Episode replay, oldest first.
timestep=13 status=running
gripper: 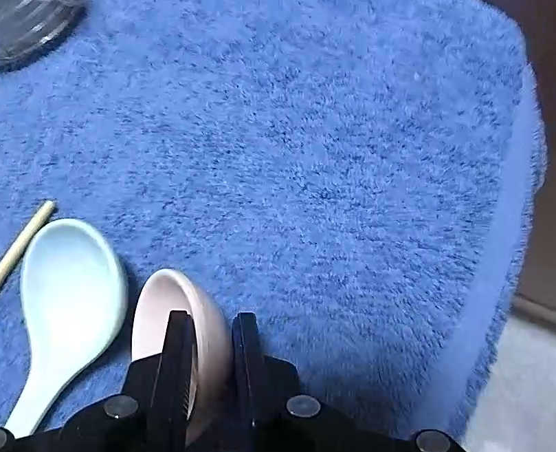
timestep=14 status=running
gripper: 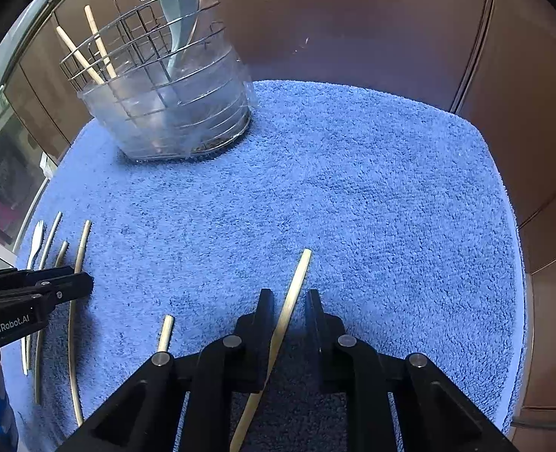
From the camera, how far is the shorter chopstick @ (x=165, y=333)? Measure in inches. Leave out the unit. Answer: 4.6
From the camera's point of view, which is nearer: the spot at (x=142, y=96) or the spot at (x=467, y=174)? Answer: spot at (x=142, y=96)
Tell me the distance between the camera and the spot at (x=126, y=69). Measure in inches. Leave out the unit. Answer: 4.2
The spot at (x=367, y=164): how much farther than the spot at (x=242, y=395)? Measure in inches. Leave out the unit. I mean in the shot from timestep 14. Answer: 2.4
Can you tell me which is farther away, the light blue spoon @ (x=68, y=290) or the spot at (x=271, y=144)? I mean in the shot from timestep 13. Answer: spot at (x=271, y=144)
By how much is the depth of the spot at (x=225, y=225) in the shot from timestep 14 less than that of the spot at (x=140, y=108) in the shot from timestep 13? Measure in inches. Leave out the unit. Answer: 1.2
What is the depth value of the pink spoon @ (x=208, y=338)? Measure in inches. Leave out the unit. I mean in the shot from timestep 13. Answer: 4.3
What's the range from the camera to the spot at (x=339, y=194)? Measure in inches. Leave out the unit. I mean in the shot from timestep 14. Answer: 6.0
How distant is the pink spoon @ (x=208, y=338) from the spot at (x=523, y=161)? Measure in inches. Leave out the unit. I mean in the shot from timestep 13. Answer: 5.6
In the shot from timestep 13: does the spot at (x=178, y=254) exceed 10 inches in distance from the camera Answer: no
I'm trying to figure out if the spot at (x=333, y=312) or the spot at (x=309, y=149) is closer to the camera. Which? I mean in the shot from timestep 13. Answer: spot at (x=333, y=312)
